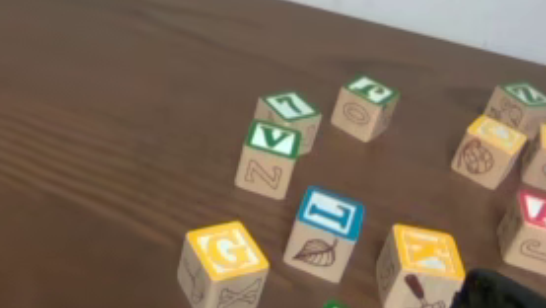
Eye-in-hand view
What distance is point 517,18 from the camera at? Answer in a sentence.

It's about 60.3 cm away.

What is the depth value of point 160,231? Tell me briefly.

Depth: 34.2 cm.

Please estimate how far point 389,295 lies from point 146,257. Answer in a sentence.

My estimate is 11.8 cm.

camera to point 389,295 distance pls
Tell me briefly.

33.4 cm, roughly.

